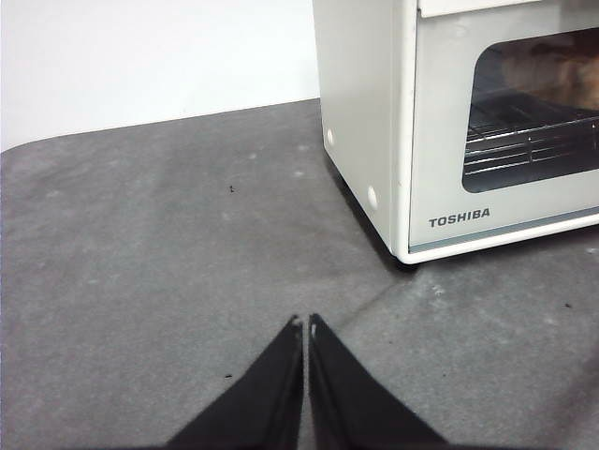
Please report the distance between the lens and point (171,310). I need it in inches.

about 12.0 in

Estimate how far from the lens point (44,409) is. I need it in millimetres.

about 247 mm

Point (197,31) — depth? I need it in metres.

about 0.609 m

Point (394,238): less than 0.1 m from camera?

nope

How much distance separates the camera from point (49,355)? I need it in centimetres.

about 28.1 cm

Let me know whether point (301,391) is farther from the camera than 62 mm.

yep

